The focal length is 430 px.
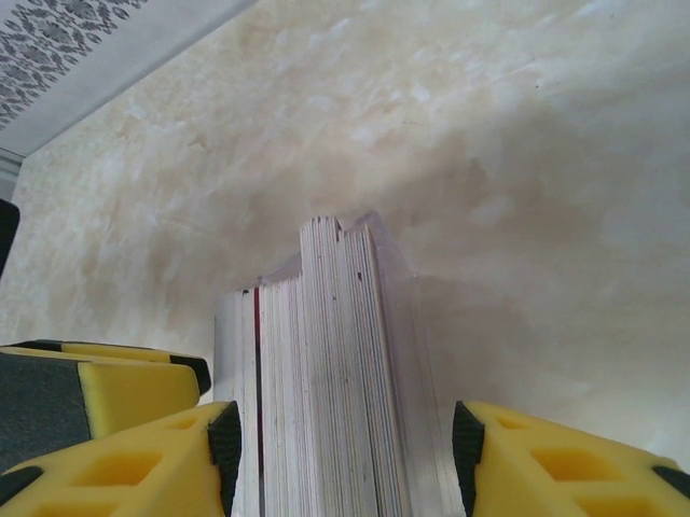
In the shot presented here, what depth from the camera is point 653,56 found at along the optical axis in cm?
15.5

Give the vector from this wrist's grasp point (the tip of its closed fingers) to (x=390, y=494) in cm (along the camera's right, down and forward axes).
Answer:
(0.9, 1.5, -0.1)

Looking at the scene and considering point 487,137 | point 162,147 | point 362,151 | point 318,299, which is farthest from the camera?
point 162,147

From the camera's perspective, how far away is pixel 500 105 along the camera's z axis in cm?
18.7

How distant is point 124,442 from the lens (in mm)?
72

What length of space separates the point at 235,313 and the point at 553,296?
0.403 feet

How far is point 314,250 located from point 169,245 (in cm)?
24.5

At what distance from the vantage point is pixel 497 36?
0.20 metres

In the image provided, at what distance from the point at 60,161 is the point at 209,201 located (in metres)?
0.38

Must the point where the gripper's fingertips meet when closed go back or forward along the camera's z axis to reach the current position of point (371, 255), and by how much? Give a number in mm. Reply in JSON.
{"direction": "forward", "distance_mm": 19}

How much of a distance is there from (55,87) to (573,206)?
62.9 centimetres

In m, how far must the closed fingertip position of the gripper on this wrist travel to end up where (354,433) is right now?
0.008

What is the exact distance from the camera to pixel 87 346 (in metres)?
0.18

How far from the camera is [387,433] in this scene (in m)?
0.10

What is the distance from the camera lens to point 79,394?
0.13 metres

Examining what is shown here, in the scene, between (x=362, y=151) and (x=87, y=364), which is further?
(x=362, y=151)

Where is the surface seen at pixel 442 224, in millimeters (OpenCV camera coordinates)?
(44, -17, 190)

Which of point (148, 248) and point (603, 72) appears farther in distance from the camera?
point (148, 248)

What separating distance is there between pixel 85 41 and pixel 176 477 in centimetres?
54.3

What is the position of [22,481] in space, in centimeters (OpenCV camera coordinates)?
(-4.7, 3.2, 6.1)

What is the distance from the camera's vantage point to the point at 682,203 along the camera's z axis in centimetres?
13.8

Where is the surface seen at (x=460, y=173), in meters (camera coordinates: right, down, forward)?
(0.052, -0.040, 0.191)

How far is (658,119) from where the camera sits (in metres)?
0.15

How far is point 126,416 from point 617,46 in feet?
0.73

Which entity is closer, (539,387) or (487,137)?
(539,387)

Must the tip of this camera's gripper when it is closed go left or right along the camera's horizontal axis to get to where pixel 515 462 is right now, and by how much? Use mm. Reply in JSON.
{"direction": "right", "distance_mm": 26}

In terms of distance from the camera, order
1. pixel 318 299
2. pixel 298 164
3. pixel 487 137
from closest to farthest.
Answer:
pixel 318 299 → pixel 487 137 → pixel 298 164
